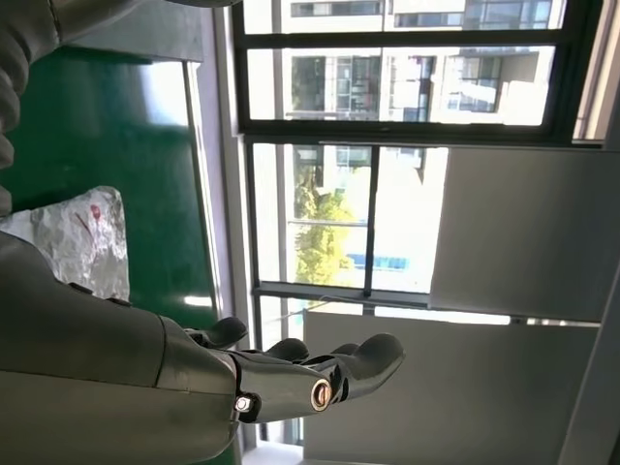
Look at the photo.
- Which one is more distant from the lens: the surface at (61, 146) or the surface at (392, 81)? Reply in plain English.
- Of the surface at (61, 146) and the surface at (392, 81), the one farther from the camera is the surface at (392, 81).
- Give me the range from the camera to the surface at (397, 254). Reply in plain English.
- The camera is separated from the surface at (397, 254) by 8.8 feet.
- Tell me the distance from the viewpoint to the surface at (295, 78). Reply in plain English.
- The surface at (295, 78) is at a depth of 8.1 feet.
